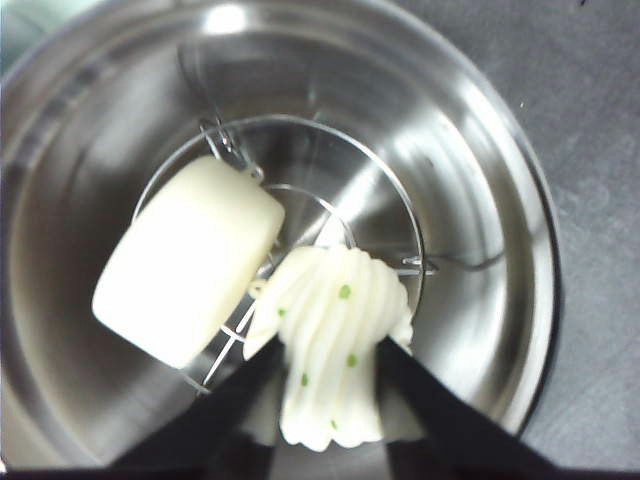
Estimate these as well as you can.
[request] Report the depth value at the ridged bun seen at column 335, row 341. A rough figure will do. Write numbers in words.
[reply] eleven centimetres
[request] Report the depth value at point column 387, row 56. A rough figure will do. Write numbers in words.
[reply] sixteen centimetres
[request] Report the depth value at point column 159, row 171. A rough figure will do. Write numbers in words.
[reply] sixteen centimetres
[request] Report the depth value at point column 399, row 320. A rough figure will do. Write numbers in words.
[reply] twelve centimetres
[request] Report the depth value at point column 447, row 164. A rough figure will do. Write numbers in words.
[reply] nineteen centimetres
